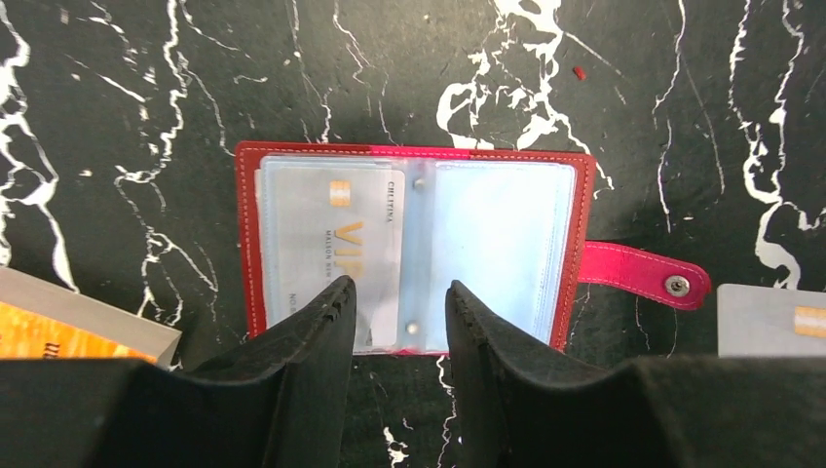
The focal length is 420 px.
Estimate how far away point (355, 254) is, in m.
0.19
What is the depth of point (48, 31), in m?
0.16
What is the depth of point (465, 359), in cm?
9.8
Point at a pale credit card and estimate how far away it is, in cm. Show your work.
Position in the image: (339, 205)
Edges: (278, 258), (400, 259)
Apparent size = √((400 − 278)² + (259 − 258)²) = 122 px
Actual size ≈ 5.4 cm
Depth = focal length × actual size / apparent size = 420 × 5.4 / 122 = 18.6 cm
